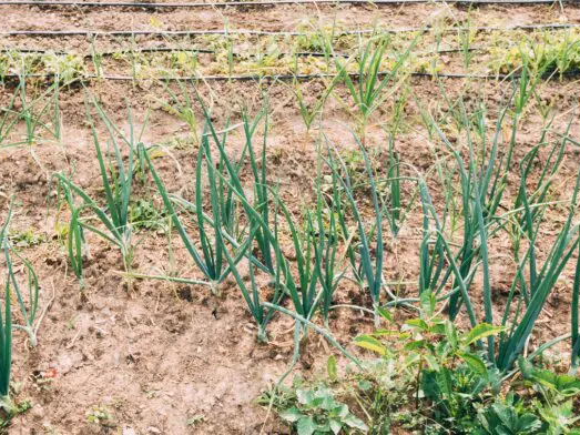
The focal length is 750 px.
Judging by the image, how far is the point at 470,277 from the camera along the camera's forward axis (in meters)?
2.12

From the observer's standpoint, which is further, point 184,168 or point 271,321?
point 184,168

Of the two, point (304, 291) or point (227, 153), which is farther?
point (227, 153)

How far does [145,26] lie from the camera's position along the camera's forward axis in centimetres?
400

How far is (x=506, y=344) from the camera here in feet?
6.34

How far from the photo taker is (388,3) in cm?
421

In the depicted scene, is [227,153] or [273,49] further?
[273,49]

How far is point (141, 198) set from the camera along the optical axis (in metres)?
2.79

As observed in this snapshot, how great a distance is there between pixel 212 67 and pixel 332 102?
0.61 m

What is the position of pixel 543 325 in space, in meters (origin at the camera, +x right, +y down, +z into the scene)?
(0.79, 0.34, 2.34)

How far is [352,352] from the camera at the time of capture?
2.23 m

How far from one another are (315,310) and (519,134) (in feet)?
4.66

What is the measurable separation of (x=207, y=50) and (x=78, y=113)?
0.75 meters

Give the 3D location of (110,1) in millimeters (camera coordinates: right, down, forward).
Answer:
(-1021, -1226, 4217)

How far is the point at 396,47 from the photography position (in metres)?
3.64

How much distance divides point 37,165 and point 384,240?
1.41 meters

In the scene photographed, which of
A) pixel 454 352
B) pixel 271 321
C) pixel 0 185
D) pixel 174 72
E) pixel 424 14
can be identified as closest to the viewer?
pixel 454 352

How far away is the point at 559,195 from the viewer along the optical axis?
282 cm

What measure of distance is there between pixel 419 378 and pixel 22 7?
3.22 m

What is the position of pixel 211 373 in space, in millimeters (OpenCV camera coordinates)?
(-231, 457, 2184)

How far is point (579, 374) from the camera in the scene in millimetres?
2169

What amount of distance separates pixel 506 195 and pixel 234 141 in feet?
3.58

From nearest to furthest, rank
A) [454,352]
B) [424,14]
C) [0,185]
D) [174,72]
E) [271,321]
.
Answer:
1. [454,352]
2. [271,321]
3. [0,185]
4. [174,72]
5. [424,14]
